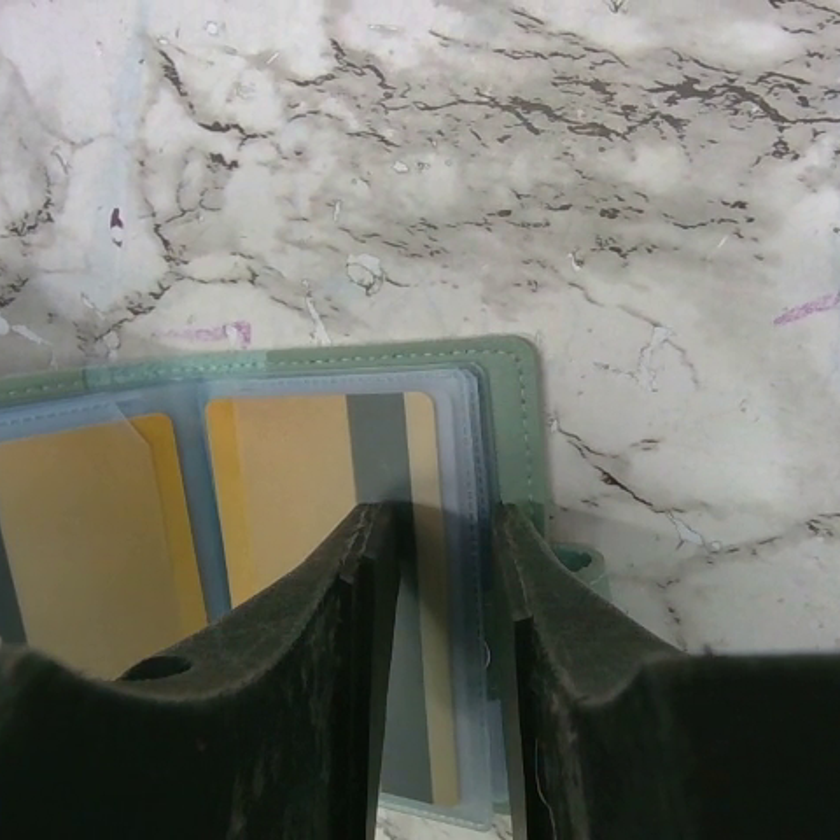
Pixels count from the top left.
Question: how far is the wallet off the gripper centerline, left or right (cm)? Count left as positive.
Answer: 7.7

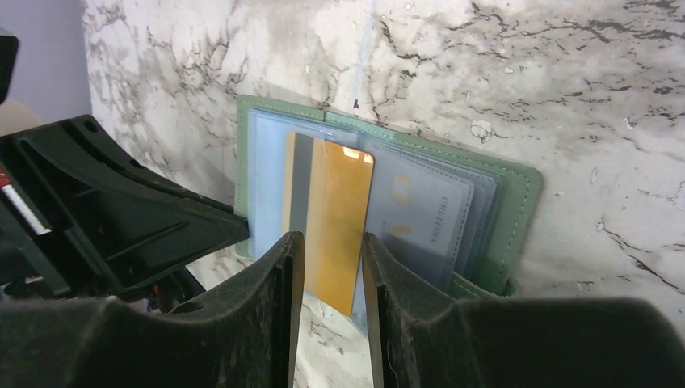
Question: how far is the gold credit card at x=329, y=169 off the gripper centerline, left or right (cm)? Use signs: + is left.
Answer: 0.2

